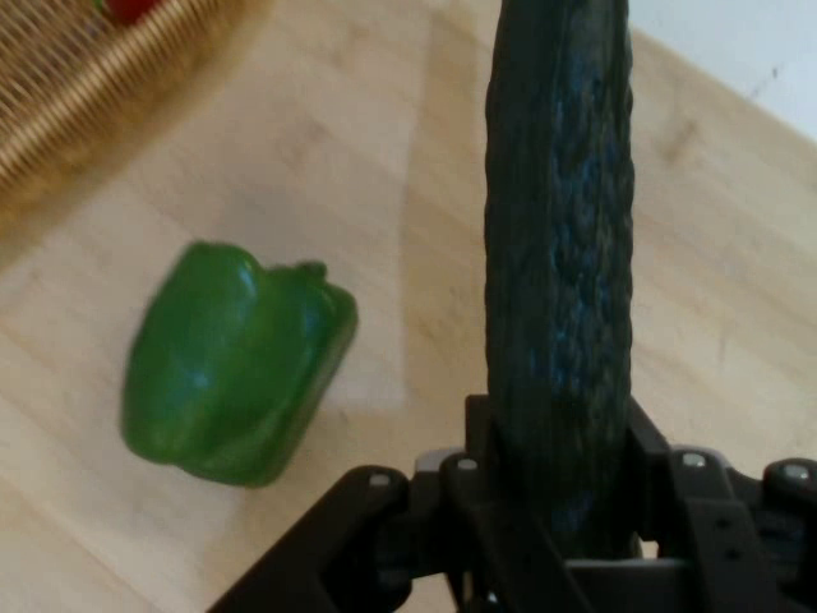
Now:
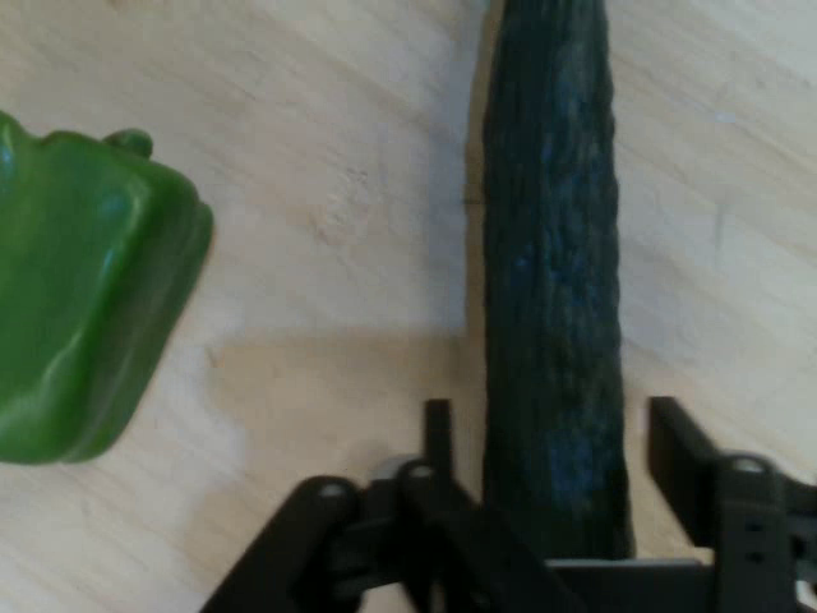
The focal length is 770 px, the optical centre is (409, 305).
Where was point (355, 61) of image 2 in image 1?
[460, 212]
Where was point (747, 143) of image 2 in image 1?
[744, 287]
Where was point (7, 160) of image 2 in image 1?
[249, 283]
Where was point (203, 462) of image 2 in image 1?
hidden
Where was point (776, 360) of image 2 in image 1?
[762, 448]
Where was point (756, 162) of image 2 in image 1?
[750, 301]
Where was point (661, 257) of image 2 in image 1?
[679, 366]
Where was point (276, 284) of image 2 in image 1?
[396, 369]
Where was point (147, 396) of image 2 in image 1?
[299, 446]
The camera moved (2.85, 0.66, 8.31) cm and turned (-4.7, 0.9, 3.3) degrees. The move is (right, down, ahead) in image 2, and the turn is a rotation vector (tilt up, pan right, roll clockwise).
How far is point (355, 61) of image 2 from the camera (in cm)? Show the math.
Same point in image 1: (460, 212)
Lens distortion: small
Corrected for the turn = (460, 212) rotated by (4.7, -0.9, -3.3) degrees = (441, 145)
Disparity in x = 441 - 355 = 86 px
Pixels from centre = 441 - 409 = 32 px
Depth = (focal length × move right - pixels from centre × move ahead) / disparity = (770 × 2.85 - 32 × 8.31) / 86 = (2194.5 - 265.92) / 86 = 1928.58 / 86 = 22.4 cm
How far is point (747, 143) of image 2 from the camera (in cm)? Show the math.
Same point in image 1: (744, 287)
Lens distortion: small
Corrected for the turn = (744, 287) rotated by (4.7, -0.9, -3.3) degrees = (728, 205)
Disparity in y = 205 - 143 = 62 px
Pixels from centre = 205 - 305 = -100 px
Depth = (focal length × move down - pixels from centre × move ahead) / disparity = (770 × 0.66 - (-100) × 8.31) / 62 = (508.2 - (-831)) / 62 = 1339.2 / 62 = 21.6 cm
